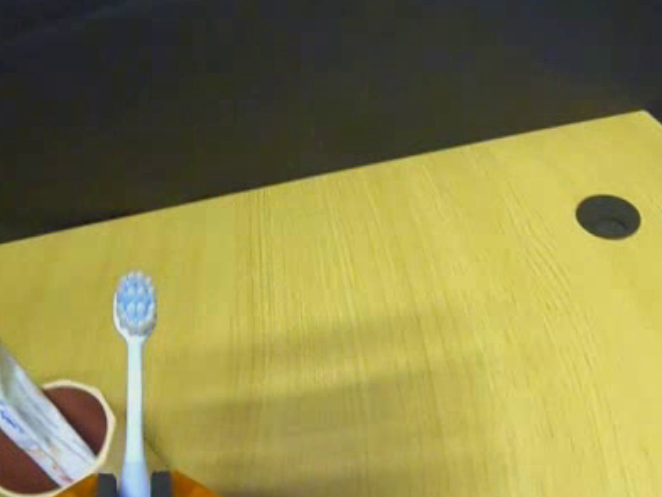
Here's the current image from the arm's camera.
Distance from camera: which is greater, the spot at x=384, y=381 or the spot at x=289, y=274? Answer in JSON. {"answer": "spot at x=289, y=274"}
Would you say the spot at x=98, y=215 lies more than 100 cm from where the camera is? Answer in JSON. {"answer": false}
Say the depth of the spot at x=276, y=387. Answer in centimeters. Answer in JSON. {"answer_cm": 34.0}
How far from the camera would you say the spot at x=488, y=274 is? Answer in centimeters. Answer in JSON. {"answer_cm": 38.0}
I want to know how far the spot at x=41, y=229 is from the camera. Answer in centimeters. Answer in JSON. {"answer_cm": 51.2}
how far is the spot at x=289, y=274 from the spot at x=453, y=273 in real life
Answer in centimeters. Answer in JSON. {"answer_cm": 12.6}
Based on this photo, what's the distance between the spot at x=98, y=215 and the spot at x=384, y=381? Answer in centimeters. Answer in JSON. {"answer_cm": 34.7}
